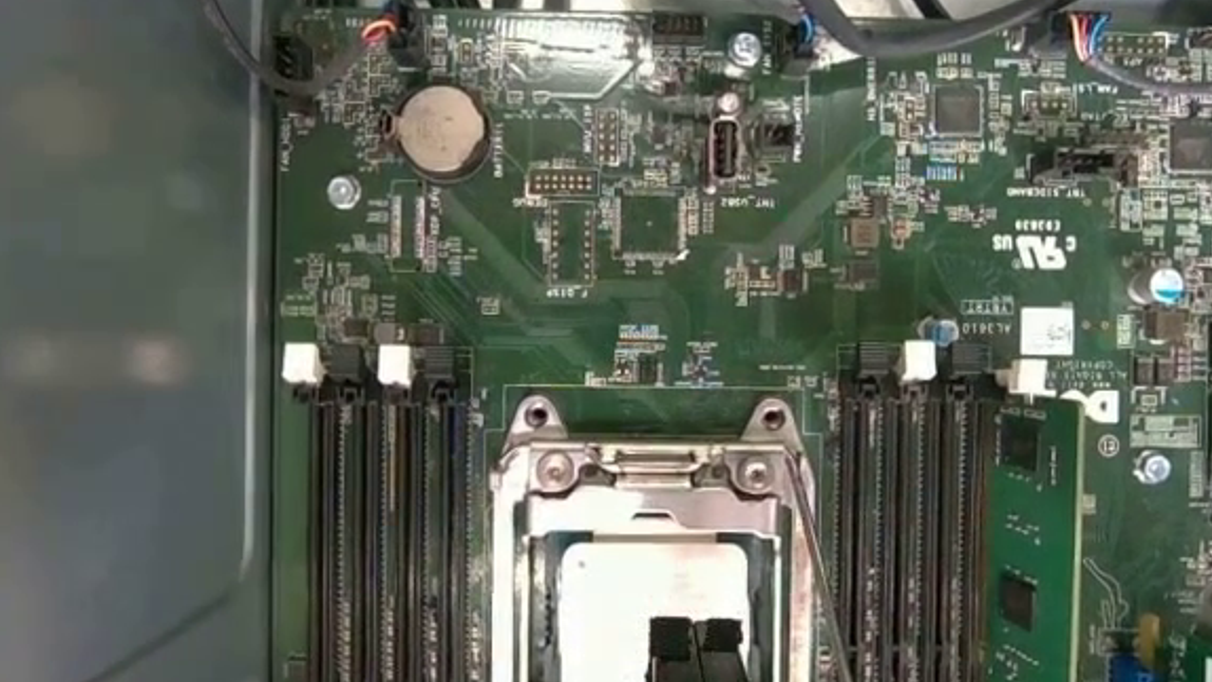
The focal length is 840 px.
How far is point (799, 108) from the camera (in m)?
0.200
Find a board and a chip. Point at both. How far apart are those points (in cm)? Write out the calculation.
Board: pixel (997, 195), depth ≈ 20.1 cm
Chip: pixel (1189, 134), depth ≈ 20.1 cm
Gap across the image ≈ 5.0 cm
Depth gap = 20.1 − 20.1 = 0.0 cm
Distance = √(gap across the image² + depth gap²) = √(5.0² + 0.0²) = 5.0 cm
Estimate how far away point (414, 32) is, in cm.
18.6
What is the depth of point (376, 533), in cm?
19.5
